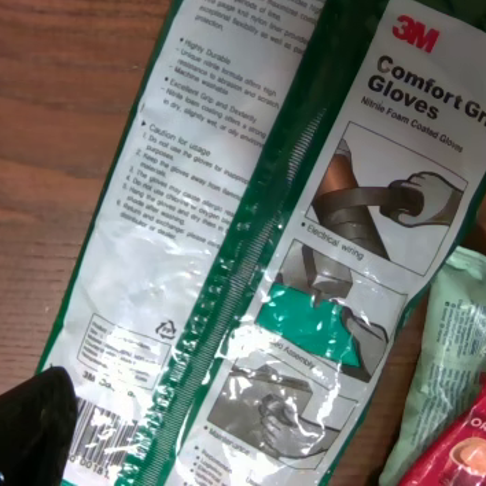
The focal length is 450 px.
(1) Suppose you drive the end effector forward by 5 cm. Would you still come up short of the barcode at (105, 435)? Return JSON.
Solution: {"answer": true}
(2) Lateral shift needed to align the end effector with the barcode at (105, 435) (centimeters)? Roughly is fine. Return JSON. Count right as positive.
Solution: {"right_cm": -8}
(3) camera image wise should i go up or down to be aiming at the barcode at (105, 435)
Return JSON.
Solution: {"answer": "down"}
